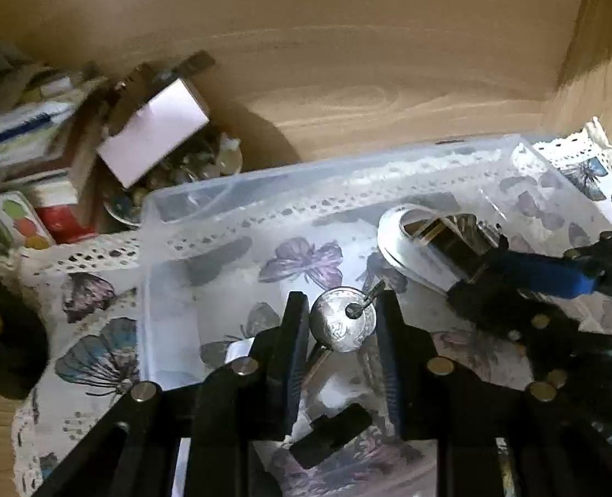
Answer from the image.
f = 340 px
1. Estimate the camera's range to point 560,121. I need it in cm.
About 33.5 cm.
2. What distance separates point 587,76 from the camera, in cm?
It's 26.6 cm away.
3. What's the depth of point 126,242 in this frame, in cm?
Approximately 19.6 cm.
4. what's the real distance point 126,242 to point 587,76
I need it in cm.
Around 50.5 cm, point to point.
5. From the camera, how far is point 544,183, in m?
Estimated at 0.280 m.
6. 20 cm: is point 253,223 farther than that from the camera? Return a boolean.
True
